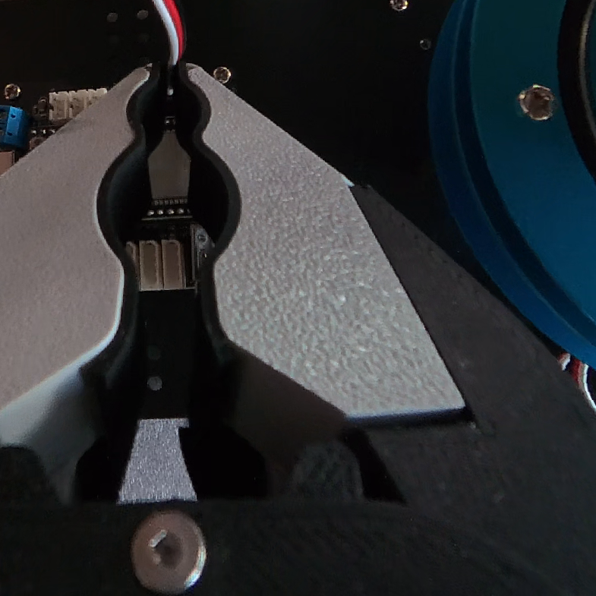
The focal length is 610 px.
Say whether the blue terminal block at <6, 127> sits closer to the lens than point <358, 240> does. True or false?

False.

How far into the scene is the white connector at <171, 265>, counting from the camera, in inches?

6.2in.

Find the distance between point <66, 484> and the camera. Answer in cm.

8.4cm.

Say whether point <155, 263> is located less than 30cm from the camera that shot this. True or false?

True.

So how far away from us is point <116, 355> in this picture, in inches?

2.9in.

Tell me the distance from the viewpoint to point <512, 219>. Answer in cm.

11.7cm.

